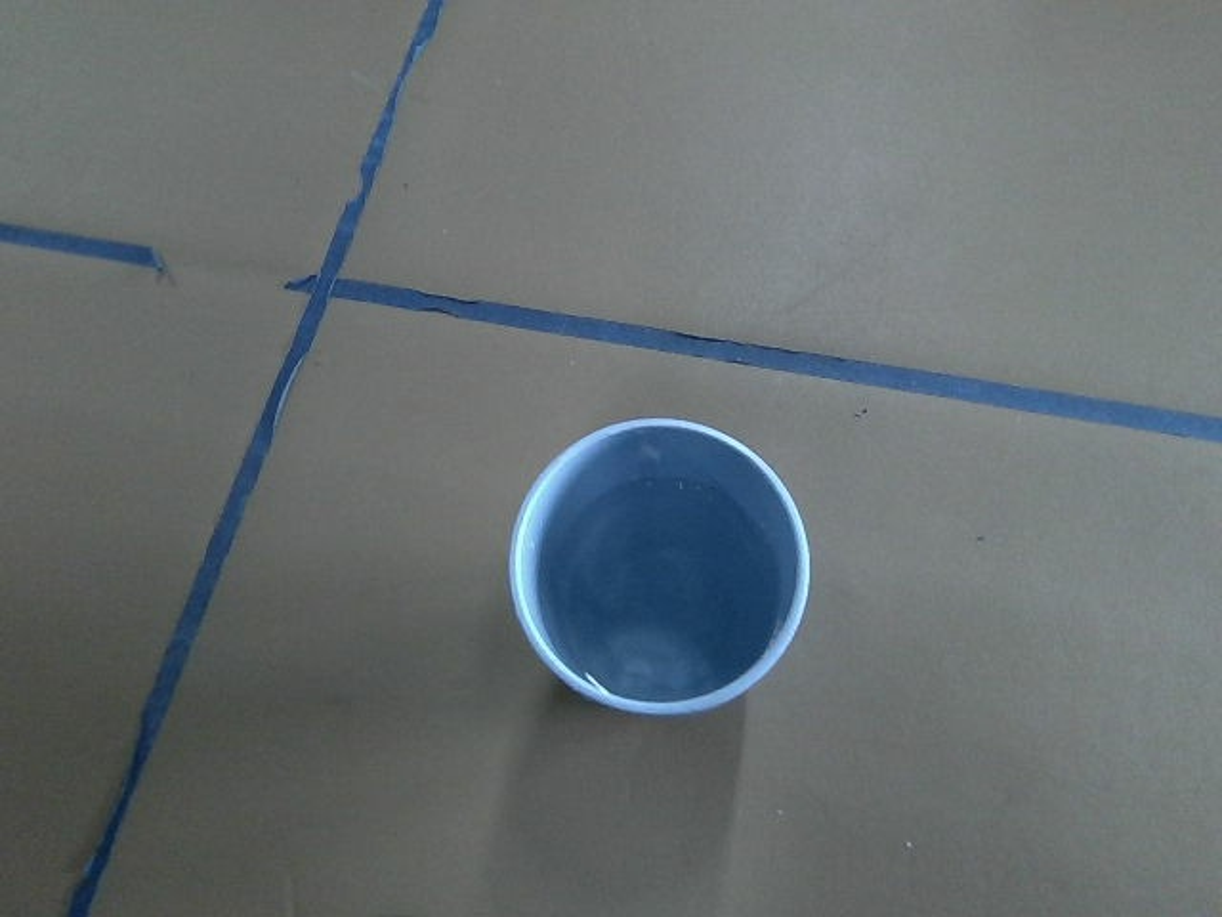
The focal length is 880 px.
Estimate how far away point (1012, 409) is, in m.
0.343
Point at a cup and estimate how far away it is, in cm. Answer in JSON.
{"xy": [659, 553], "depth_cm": 32.0}
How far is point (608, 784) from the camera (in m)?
0.311
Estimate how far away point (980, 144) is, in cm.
38.7
